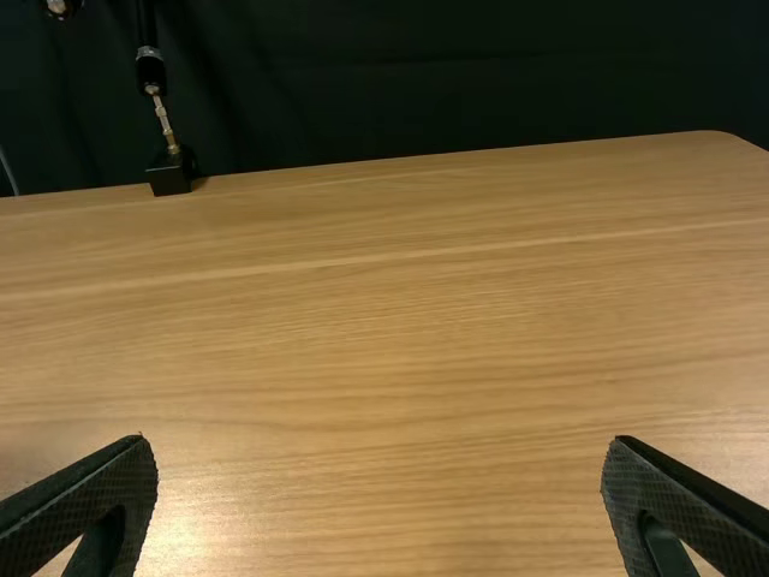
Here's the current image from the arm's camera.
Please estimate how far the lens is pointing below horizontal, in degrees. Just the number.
36

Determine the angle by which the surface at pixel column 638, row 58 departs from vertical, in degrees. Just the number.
2

